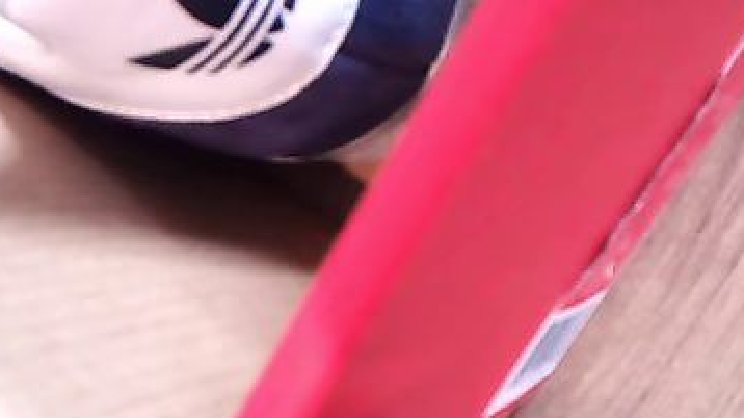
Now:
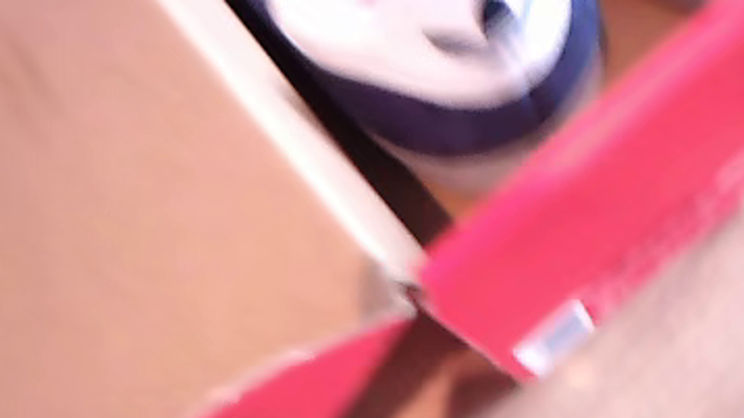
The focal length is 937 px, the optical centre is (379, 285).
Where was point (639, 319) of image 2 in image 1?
[675, 248]
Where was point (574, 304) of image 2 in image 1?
[560, 303]
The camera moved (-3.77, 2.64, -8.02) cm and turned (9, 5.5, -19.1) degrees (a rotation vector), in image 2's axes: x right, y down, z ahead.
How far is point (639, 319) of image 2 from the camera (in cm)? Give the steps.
Same point in image 1: (675, 248)
Lens distortion: small
Without the rotation = (675, 248) rotated by (-9, -5.5, 19.1) degrees = (555, 476)
Shift in y = 476 - 319 = 157 px
Pixels from centre = 476 - 285 = 191 px
Depth = (focal length * move down - pixels from centre * move ahead) / shift = (937 * 2.64 - 191 * (-8.02)) / 157 = (2473.68 - (-1531.82)) / 157 = 4005.5 / 157 = 25.5 cm
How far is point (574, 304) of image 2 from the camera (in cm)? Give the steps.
Same point in image 1: (560, 303)
Lens distortion: small
Without the rotation = (560, 303) rotated by (-9, -5.5, 19.1) degrees = (432, 492)
Shift in y = 492 - 304 = 188 px
Pixels from centre = 492 - 285 = 207 px
Depth = (focal length * move down - pixels from centre * move ahead) / shift = (937 * 2.64 - 207 * (-8.02)) / 188 = (2473.68 - (-1660.14)) / 188 = 4133.82 / 188 = 22.0 cm
